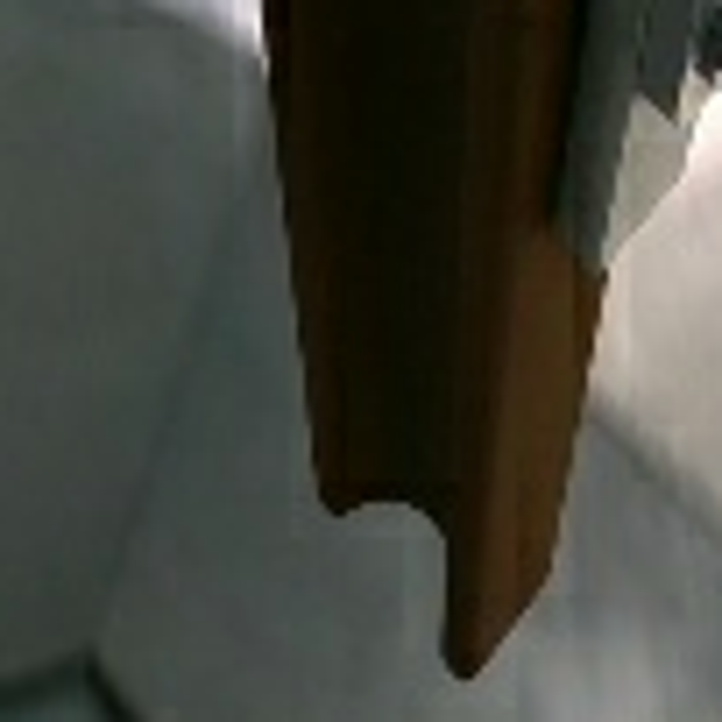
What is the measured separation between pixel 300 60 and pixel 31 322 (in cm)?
26.9

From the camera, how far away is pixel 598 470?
0.448m

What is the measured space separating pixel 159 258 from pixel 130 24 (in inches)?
2.91

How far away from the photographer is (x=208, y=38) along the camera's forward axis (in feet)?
1.653

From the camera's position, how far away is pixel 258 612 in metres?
0.420

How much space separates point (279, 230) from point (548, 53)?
39.7 cm

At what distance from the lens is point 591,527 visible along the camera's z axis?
437 millimetres

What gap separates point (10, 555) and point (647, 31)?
32.3 cm

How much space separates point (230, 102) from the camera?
51.4cm

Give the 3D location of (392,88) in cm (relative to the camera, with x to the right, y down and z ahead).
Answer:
(0.5, -3.0, 15.9)

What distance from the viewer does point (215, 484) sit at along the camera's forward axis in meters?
0.443

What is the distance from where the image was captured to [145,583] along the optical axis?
425 mm

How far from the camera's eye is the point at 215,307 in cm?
48.2

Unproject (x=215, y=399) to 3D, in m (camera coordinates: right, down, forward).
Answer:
(-0.060, 0.011, 0.462)

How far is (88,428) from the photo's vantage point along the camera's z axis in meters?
0.419

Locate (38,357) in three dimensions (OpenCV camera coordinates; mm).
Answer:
(-115, -1, 400)
